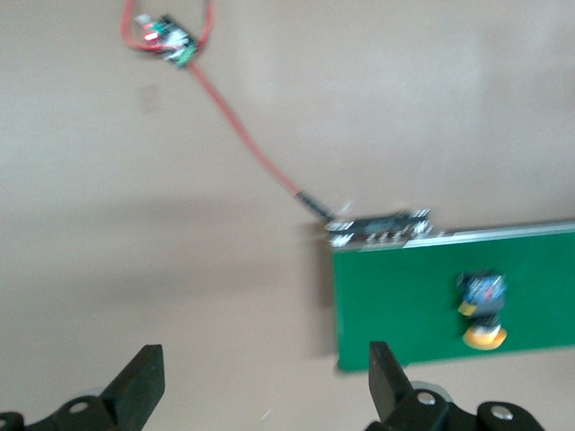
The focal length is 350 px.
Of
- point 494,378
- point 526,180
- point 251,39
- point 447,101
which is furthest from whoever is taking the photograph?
point 494,378

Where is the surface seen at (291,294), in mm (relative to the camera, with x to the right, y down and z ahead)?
(2, 98, 453)

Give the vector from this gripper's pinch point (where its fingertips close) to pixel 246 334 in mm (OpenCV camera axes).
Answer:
(-48, 90, 296)

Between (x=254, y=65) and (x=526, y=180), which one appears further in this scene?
(x=526, y=180)

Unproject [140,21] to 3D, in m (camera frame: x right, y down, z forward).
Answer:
(-0.162, -0.215, 0.374)

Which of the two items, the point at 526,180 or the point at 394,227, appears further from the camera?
the point at 526,180

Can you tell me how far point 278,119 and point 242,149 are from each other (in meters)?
0.054

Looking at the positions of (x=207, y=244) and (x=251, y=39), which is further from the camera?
(x=207, y=244)

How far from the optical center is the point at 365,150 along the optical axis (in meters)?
0.420

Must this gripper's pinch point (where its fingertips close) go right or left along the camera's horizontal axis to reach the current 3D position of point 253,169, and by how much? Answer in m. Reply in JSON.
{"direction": "left", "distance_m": 0.033}

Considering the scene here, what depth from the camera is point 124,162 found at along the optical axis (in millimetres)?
405

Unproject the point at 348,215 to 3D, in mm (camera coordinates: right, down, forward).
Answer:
(72, -5, 435)

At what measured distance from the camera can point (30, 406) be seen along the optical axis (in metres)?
0.461

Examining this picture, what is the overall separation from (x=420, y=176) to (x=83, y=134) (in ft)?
1.320

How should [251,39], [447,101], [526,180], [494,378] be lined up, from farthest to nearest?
[494,378], [526,180], [447,101], [251,39]

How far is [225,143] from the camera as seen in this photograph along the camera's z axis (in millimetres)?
408

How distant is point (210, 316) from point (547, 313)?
0.406 meters

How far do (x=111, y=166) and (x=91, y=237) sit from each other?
92 millimetres

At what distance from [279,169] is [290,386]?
0.981 ft

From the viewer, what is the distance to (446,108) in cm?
41.6

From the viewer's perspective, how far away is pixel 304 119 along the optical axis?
1.340 ft

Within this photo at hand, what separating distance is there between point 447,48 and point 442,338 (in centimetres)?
33.8

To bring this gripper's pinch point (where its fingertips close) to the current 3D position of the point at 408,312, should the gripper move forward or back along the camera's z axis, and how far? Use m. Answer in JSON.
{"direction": "forward", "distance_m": 0.228}

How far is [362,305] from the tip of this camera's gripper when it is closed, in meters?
0.245

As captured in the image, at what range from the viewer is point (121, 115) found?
394 mm

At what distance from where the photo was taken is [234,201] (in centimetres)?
42.3

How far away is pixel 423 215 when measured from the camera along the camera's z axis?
1.326 feet
